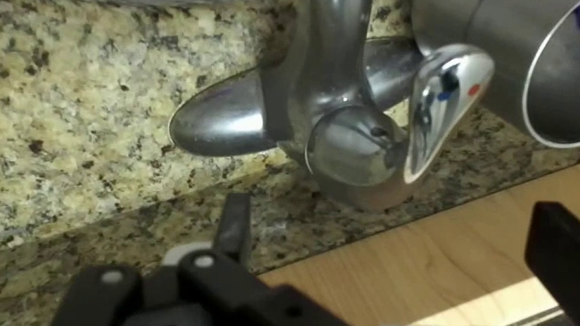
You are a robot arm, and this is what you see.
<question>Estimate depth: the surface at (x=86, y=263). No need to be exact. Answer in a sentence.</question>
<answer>The estimated depth of the surface at (x=86, y=263) from the camera is 11 inches.</answer>
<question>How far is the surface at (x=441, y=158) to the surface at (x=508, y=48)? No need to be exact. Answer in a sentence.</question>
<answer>Taking depth into account, the surface at (x=441, y=158) and the surface at (x=508, y=48) are 4 inches apart.</answer>
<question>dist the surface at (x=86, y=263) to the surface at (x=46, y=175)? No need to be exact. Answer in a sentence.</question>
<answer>The Euclidean distance from the surface at (x=86, y=263) to the surface at (x=46, y=175) measures 2 inches.</answer>
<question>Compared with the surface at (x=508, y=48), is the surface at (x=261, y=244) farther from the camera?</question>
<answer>yes</answer>
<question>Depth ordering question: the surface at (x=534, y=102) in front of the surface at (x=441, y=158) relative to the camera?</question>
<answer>yes</answer>
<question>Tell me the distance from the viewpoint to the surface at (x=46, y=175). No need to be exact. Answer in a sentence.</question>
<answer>The estimated depth of the surface at (x=46, y=175) from the camera is 11 inches.</answer>
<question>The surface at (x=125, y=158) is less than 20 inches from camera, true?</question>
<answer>yes</answer>
